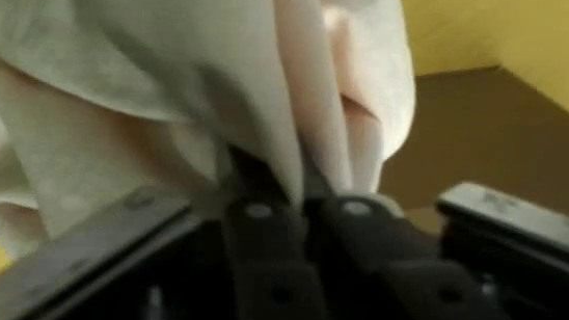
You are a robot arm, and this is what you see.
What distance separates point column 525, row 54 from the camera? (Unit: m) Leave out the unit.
0.736
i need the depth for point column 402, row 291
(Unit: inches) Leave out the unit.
4.1
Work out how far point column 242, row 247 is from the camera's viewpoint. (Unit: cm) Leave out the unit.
11.7
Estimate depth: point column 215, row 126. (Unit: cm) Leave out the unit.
14.8
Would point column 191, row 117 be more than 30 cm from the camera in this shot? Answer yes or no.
no
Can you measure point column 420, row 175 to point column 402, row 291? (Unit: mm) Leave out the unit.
452
